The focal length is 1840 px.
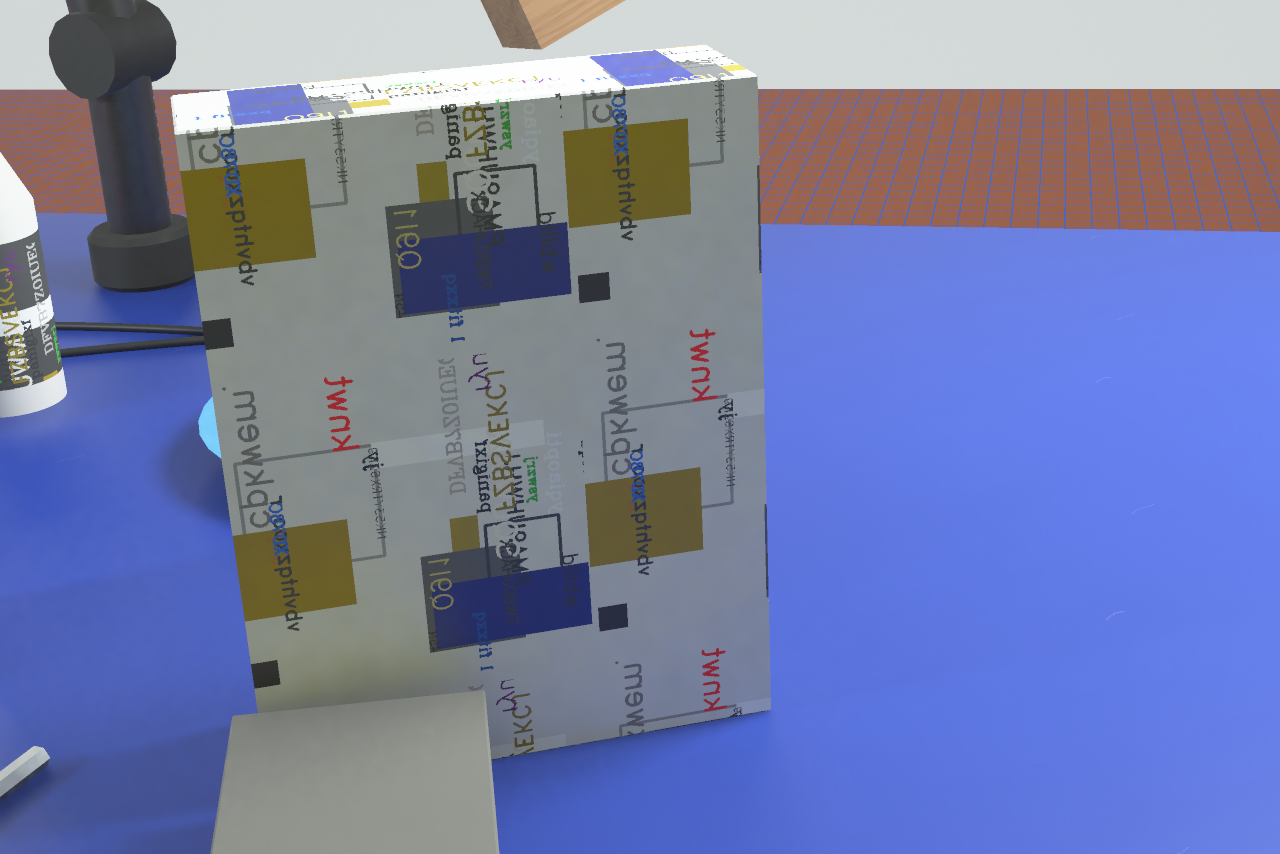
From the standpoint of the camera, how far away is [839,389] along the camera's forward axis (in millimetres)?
954

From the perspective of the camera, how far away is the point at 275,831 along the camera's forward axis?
539 millimetres

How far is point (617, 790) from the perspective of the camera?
62.1cm

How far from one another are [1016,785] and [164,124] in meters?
4.766

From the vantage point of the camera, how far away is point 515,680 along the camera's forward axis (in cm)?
63.2

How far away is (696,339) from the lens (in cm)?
60.3

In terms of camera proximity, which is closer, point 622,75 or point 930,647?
point 622,75

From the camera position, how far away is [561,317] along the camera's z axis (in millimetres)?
588

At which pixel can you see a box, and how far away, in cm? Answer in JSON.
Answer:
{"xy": [493, 387], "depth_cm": 59.1}

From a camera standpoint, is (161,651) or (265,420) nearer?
(265,420)

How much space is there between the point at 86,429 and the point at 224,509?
143 millimetres

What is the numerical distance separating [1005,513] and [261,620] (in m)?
0.353

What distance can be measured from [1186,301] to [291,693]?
0.640 meters

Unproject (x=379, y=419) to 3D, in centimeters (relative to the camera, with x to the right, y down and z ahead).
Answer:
(-8.3, -0.2, 58.5)

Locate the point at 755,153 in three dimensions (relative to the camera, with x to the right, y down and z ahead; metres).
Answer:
(0.037, -0.087, 0.585)

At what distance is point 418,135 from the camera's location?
0.555 meters

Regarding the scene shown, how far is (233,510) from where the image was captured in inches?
22.97

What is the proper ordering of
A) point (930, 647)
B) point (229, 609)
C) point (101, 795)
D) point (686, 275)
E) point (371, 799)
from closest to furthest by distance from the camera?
point (371, 799), point (686, 275), point (101, 795), point (930, 647), point (229, 609)
